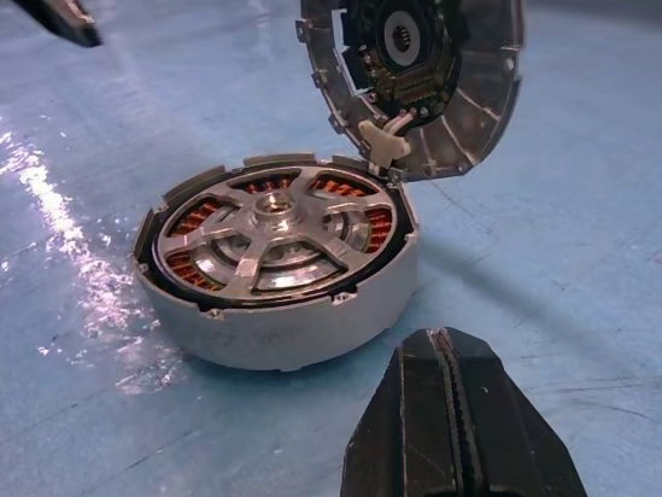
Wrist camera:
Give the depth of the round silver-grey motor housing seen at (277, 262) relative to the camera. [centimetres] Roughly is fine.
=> Approximately 16 centimetres.
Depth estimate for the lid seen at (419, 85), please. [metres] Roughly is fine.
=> Depth: 0.16 metres.
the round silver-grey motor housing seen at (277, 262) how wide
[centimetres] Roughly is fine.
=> My estimate is 9 centimetres.
